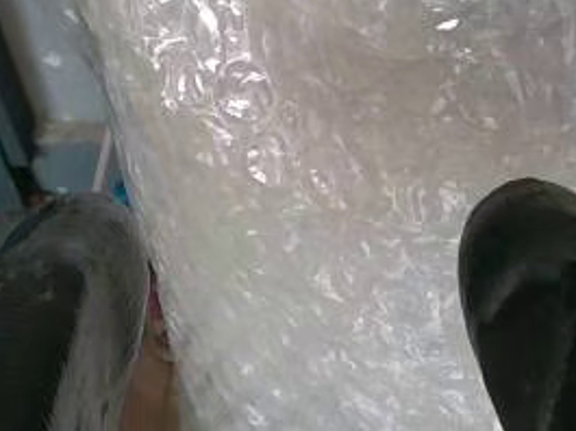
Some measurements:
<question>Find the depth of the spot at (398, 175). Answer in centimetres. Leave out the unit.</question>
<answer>14.1</answer>
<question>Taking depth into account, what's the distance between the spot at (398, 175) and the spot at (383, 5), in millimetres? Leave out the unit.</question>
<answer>30</answer>
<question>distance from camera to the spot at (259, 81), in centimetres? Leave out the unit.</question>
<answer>13.8</answer>
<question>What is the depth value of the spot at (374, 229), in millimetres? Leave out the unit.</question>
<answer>150</answer>
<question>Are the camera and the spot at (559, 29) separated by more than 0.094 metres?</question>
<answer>Yes.</answer>
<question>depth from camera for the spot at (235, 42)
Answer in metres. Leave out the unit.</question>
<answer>0.134</answer>
